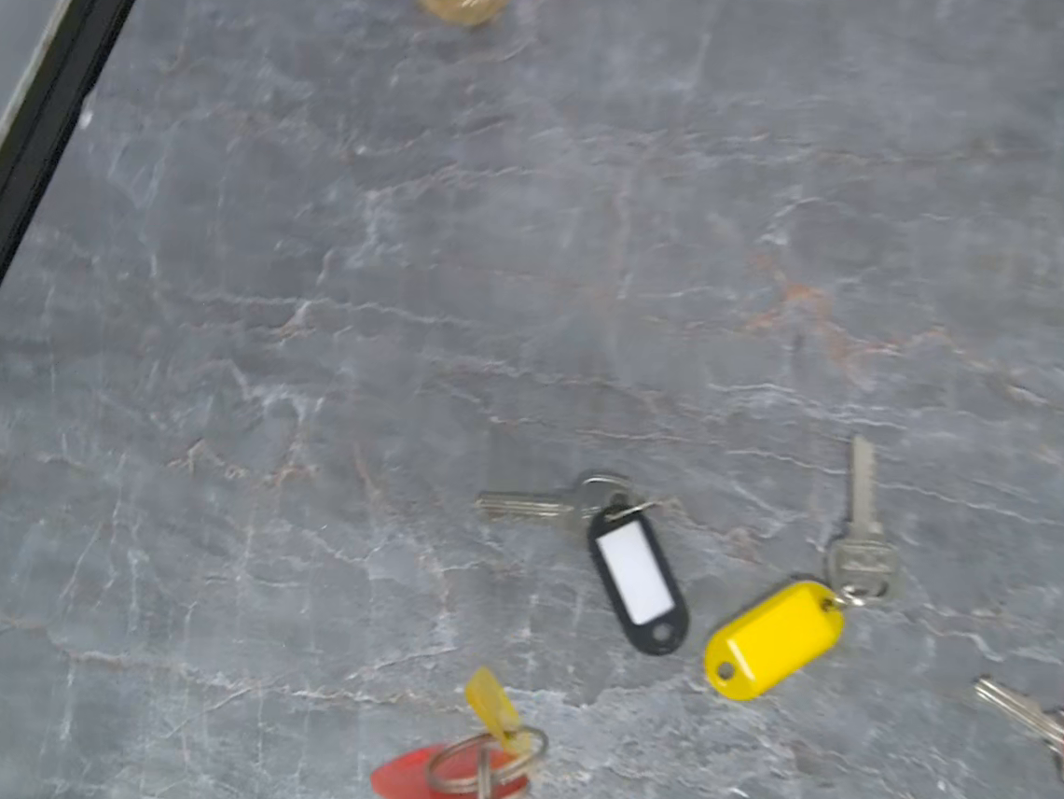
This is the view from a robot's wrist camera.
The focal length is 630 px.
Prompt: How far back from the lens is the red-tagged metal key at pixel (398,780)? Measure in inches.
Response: about 7.9 in

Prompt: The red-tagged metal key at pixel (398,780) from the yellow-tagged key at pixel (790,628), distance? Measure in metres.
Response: about 0.135 m

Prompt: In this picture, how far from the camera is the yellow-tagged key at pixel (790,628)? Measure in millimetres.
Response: about 204 mm

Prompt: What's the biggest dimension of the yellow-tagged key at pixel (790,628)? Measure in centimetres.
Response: about 4.8 cm

